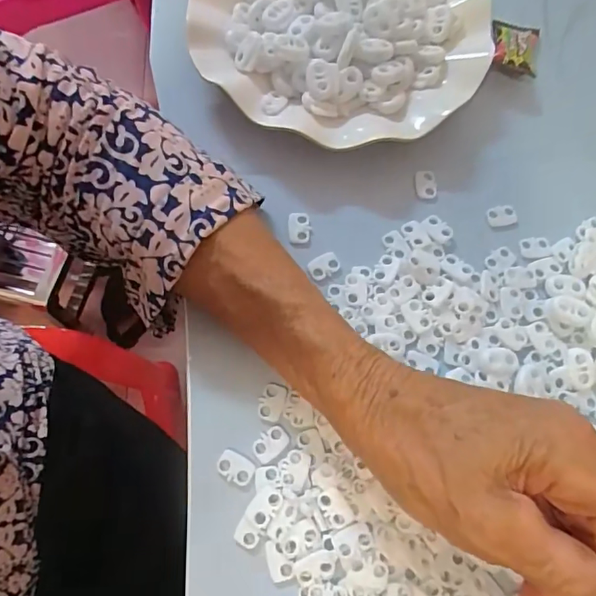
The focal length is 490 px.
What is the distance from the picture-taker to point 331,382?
0.652ft

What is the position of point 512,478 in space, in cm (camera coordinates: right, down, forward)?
(7.5, 6.3, 17.1)

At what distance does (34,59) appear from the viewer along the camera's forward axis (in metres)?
0.230

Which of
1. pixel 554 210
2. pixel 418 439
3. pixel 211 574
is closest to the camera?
pixel 418 439

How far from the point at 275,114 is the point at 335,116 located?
0.036m

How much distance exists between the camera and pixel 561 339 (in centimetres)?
27.1

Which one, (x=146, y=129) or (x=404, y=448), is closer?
(x=404, y=448)

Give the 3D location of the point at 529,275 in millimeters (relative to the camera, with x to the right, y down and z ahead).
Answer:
(132, -13, 280)

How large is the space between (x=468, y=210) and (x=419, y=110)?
0.216ft

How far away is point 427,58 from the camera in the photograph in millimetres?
303

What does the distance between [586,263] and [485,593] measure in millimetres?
181

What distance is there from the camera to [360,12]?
0.297m

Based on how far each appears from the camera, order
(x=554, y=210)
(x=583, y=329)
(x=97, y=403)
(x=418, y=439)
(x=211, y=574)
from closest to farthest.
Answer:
(x=418, y=439)
(x=211, y=574)
(x=583, y=329)
(x=554, y=210)
(x=97, y=403)

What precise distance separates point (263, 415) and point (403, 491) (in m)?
0.089

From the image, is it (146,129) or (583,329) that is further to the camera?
(583,329)

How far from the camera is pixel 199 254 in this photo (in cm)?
22.3

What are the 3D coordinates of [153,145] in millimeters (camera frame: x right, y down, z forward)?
(-68, -72, 233)

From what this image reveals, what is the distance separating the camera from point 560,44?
337 mm

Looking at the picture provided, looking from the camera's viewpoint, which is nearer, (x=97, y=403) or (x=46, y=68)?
(x=46, y=68)

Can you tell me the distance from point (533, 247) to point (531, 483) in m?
0.160

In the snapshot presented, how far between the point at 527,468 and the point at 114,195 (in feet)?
0.670

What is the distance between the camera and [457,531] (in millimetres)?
167

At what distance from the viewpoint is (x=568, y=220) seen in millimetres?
294
